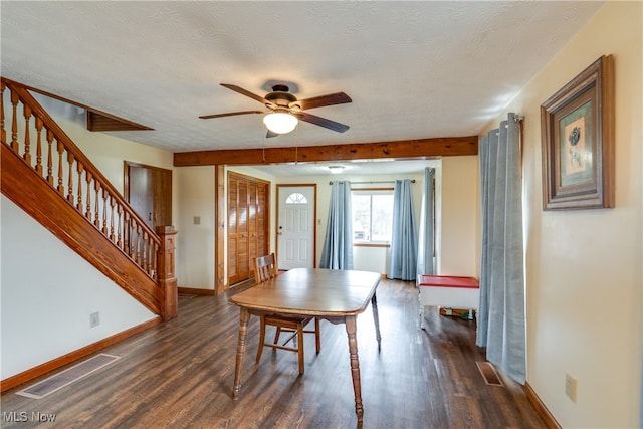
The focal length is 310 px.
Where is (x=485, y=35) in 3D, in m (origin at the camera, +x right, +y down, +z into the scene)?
(0.85, -0.93, 1.62)

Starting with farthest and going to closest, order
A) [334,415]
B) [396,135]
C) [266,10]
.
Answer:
[396,135]
[334,415]
[266,10]

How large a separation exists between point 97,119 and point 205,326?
2639mm

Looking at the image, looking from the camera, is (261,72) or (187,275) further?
(187,275)

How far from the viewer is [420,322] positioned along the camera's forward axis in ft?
11.8

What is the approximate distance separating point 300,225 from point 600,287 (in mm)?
5574

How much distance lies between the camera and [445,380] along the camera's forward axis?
7.84ft

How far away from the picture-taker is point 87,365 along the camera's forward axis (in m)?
2.58

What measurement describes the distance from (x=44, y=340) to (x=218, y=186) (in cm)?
277

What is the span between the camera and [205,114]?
9.62ft

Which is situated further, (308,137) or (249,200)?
(249,200)

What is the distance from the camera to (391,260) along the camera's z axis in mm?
6102

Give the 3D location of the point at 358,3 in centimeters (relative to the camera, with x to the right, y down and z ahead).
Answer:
(16, -93, 138)

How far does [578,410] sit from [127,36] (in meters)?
3.05

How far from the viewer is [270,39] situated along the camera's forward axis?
5.46 feet

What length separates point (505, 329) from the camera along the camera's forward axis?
224 centimetres

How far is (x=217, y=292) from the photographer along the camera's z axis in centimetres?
479

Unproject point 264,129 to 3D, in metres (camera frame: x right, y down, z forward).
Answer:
(-0.63, -0.95, 3.46)

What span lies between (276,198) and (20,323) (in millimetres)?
4849

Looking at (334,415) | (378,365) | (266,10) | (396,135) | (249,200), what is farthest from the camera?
(249,200)

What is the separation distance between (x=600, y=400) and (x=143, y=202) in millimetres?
4740

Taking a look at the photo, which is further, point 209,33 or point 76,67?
point 76,67

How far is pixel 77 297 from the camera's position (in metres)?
2.72
